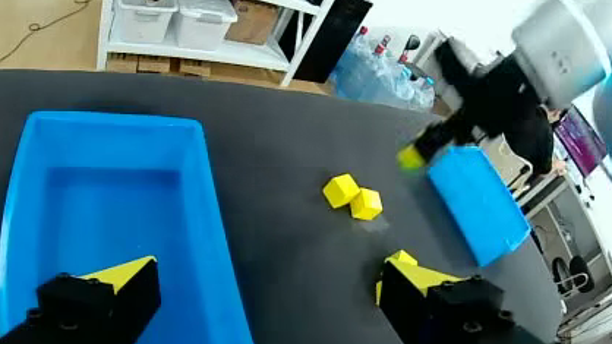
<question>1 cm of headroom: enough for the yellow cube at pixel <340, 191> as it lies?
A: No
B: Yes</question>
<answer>A</answer>
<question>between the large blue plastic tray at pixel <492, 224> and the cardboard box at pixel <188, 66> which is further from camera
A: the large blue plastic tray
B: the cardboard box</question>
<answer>B</answer>
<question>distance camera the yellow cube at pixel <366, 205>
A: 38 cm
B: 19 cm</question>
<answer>A</answer>
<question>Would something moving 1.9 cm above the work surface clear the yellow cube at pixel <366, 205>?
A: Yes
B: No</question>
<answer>B</answer>
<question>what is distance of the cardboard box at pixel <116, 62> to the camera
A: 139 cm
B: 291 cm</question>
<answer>A</answer>
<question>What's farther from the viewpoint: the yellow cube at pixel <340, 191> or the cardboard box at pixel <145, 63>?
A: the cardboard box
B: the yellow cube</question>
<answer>A</answer>
